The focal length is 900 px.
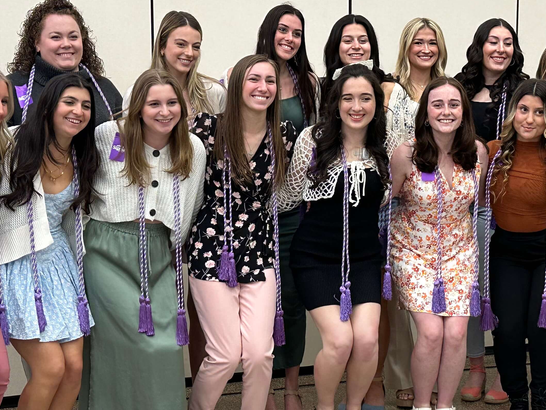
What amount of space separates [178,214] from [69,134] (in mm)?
512

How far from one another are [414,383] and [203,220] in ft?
3.69

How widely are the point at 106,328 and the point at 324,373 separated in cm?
89

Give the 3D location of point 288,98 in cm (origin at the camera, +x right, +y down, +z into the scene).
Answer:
(7, -47, 403)

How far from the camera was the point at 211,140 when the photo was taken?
365 cm

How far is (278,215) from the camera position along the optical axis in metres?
3.84

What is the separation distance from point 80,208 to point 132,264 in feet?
0.93

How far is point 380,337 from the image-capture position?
13.3ft

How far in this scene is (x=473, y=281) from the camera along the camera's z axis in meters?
3.72

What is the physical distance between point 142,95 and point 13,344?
1016 millimetres

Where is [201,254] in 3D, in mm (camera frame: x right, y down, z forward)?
(-287, 200, 3634)

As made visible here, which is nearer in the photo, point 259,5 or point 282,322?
point 282,322

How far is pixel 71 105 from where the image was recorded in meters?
3.26

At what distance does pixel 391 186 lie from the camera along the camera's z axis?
374 cm

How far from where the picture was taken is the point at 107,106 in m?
3.84

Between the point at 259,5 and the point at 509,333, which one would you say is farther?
the point at 259,5

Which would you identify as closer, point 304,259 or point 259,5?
point 304,259

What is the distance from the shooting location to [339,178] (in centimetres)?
361

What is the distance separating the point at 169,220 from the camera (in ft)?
11.6

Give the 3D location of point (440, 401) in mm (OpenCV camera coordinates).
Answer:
(718, 843, 3807)

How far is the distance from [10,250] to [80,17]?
1151 millimetres
